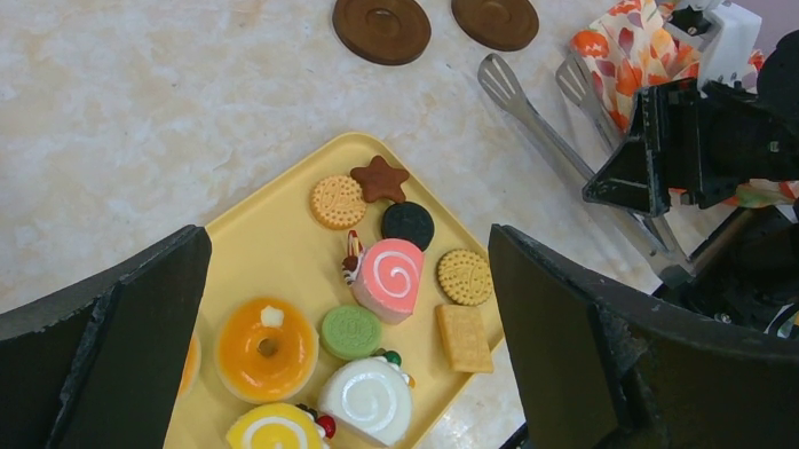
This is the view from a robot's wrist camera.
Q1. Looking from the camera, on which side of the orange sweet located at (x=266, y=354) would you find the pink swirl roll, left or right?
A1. Right

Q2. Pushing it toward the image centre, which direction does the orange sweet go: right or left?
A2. Right

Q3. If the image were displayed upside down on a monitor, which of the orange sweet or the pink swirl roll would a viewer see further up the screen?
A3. The orange sweet

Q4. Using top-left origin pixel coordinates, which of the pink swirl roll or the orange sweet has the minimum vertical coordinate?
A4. The pink swirl roll

